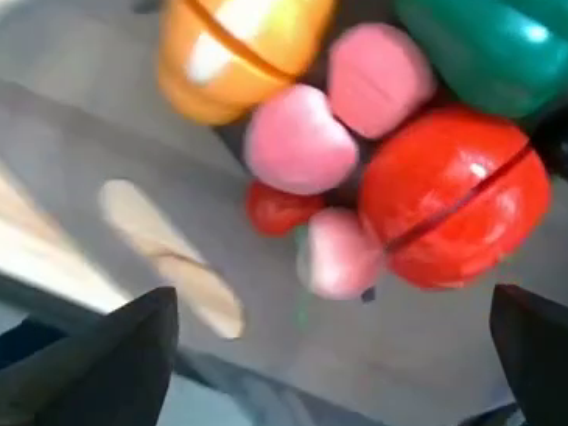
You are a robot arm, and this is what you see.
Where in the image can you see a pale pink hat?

I don't see the pale pink hat anywhere in the frame.

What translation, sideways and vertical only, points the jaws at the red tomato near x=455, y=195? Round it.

0.03 m to the right, then 0.02 m up.

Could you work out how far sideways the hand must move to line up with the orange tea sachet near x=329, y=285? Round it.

I can't spot any orange tea sachet.

